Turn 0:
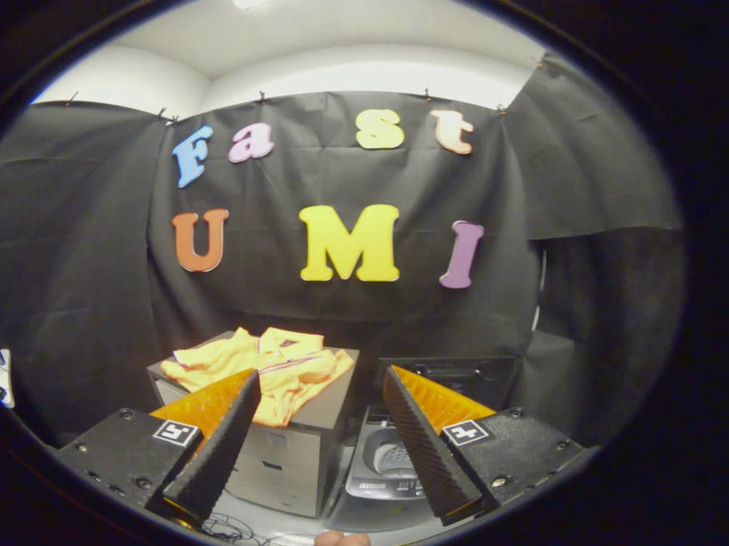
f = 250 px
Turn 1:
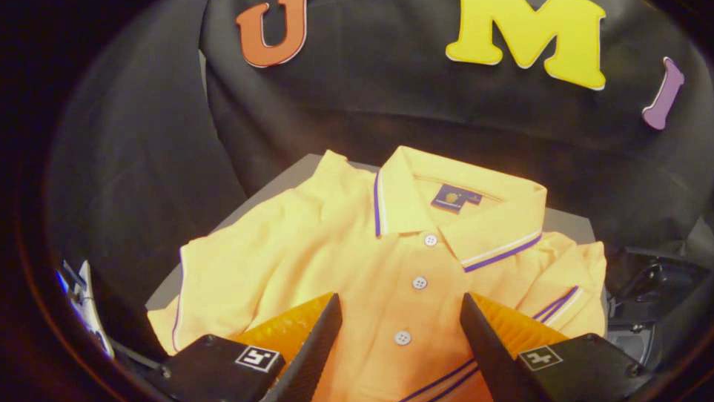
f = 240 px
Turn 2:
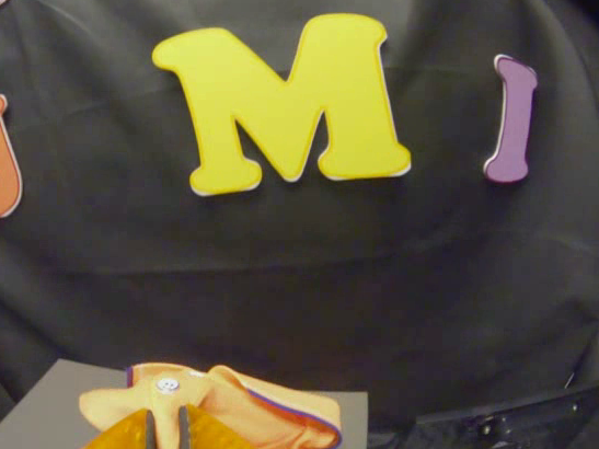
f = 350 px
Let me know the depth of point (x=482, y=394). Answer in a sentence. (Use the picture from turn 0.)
Along the camera's viewing axis, point (x=482, y=394) is 0.495m out.
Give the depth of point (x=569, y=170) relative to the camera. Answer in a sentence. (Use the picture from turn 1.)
The range from the camera to point (x=569, y=170) is 0.448m.
